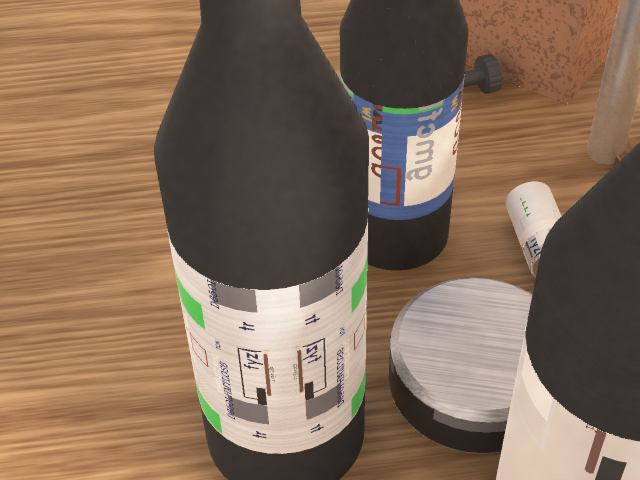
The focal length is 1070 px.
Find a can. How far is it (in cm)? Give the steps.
Location: (459, 361)
Opposite edges: (436, 443), (468, 278)
Size in the image = √((468 − 436)² + (443 − 278)²) = 168 px
Physical size ≈ 8.3 cm
Depth = focal length × physical size ÷ size in the image = 1070 × 8.3 ÷ 168 = 52.9 cm
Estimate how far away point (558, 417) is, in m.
0.349
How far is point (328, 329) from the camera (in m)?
0.408
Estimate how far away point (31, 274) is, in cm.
58.5
